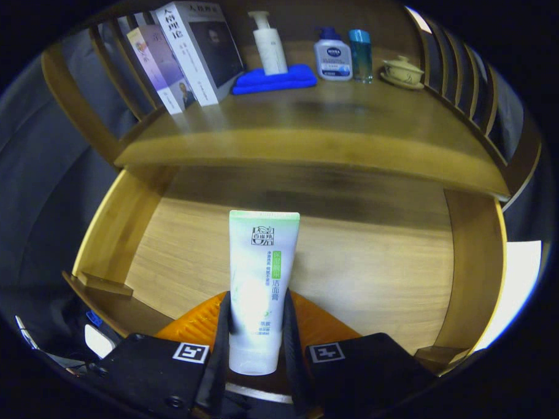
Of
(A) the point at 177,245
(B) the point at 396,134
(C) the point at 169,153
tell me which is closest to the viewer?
(B) the point at 396,134

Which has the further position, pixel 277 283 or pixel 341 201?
pixel 341 201

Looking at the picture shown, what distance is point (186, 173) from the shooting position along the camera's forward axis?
13.98 inches

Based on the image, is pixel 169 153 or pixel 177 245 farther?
pixel 177 245

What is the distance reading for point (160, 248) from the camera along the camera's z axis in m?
0.276

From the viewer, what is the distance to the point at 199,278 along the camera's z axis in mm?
244

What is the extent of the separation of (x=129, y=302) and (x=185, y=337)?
0.736 feet

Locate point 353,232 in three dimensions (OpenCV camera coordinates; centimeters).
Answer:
(9.8, 3.4, 25.2)

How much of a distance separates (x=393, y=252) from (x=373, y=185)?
0.391 ft

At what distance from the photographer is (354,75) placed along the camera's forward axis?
267 millimetres

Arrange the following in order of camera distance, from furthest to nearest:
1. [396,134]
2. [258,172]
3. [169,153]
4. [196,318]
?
[258,172]
[169,153]
[396,134]
[196,318]

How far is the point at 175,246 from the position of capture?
10.83 inches

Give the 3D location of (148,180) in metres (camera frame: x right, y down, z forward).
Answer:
(-0.222, -0.059, 0.290)

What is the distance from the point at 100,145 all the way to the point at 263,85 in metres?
0.274

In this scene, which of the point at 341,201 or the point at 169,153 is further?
the point at 341,201

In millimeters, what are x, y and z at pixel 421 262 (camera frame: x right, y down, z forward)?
(194, 78, 213)

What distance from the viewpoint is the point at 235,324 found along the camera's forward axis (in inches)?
4.07

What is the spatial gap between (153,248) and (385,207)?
0.367m

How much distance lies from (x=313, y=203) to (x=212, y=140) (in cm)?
16.5

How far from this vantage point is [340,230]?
10.08 inches

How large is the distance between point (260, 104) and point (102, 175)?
751mm

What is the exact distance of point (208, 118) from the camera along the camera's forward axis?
0.797 ft

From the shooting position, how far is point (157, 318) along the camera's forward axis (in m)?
0.188
